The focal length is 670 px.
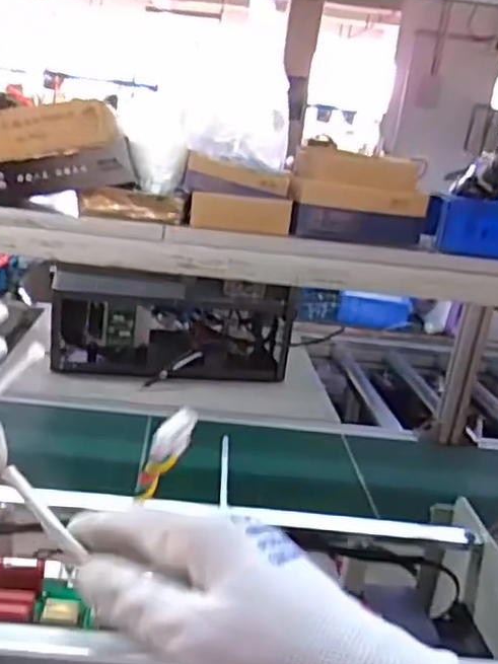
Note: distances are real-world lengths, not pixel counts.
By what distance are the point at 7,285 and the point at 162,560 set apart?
5.724ft

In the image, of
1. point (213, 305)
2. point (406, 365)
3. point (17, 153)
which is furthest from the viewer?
point (406, 365)

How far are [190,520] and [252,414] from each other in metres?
1.041

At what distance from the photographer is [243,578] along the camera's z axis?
0.857 feet

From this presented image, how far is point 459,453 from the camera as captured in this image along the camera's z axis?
1.236 meters

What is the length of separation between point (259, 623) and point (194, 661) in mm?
30

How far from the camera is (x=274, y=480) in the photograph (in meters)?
1.145

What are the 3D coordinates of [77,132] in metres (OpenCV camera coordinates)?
(-0.212, -0.247, 0.827)

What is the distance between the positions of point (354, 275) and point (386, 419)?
621 mm

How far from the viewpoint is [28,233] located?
842mm

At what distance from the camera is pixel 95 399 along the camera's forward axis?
4.349 feet

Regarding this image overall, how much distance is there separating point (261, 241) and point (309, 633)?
2.243ft

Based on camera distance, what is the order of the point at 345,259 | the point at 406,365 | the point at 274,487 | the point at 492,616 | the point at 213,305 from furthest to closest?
the point at 406,365
the point at 213,305
the point at 274,487
the point at 345,259
the point at 492,616

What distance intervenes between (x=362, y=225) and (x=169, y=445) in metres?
0.692

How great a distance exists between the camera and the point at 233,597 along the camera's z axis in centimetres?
25.6

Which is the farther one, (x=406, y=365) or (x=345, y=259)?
(x=406, y=365)

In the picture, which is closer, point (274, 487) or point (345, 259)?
point (345, 259)

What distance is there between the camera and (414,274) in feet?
3.072

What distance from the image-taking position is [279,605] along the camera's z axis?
25.8 cm

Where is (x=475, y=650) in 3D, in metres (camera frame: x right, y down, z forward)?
(0.131, 0.185, 0.396)

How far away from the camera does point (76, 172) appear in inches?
32.98

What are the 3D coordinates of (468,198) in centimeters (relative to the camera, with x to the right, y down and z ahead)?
(28.1, -17.2, 89.6)

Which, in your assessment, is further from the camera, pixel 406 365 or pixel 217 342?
pixel 406 365
